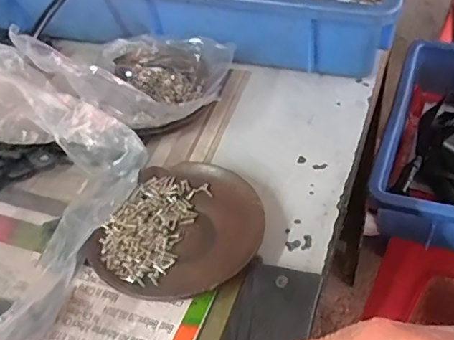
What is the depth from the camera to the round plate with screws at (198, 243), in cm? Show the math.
Opposite edges: (93, 236), (263, 236)
True span parallel to the image plane ≈ 11.6 cm
Span in pixels = 263 − 93 = 170 px
Focal length ≈ 500 px
Distance from the camera = focal length × true span ÷ span in pixels = 500 × 11.6 ÷ 170 = 34.1 cm
